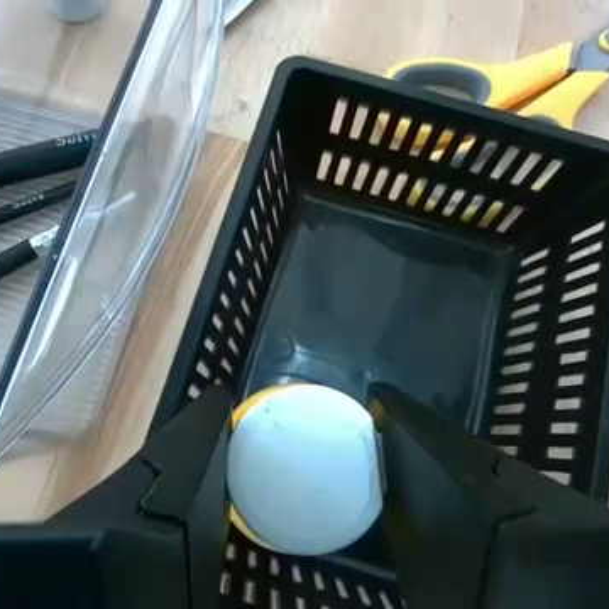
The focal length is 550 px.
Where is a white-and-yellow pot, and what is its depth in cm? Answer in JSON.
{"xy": [301, 466], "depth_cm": 8.9}
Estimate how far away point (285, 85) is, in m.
0.16
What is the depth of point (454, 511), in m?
0.07
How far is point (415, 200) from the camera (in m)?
0.20
